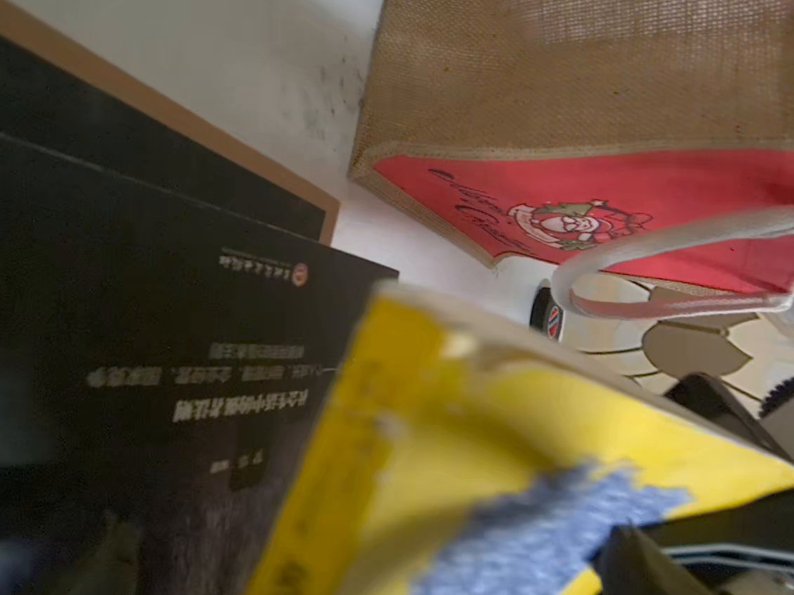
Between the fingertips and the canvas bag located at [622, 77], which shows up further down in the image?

the fingertips

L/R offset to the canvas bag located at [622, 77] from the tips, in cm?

right 13.0

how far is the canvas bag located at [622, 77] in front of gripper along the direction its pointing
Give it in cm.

19.9

